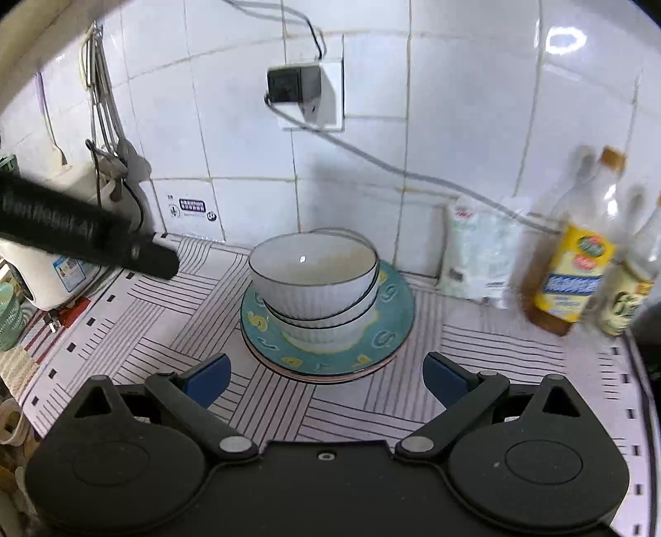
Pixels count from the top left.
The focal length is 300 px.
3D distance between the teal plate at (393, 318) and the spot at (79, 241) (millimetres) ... 325
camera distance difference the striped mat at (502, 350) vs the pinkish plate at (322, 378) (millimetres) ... 62
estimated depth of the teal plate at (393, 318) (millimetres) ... 354
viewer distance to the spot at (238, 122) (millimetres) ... 385
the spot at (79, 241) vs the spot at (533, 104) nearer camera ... spot at (79, 241)
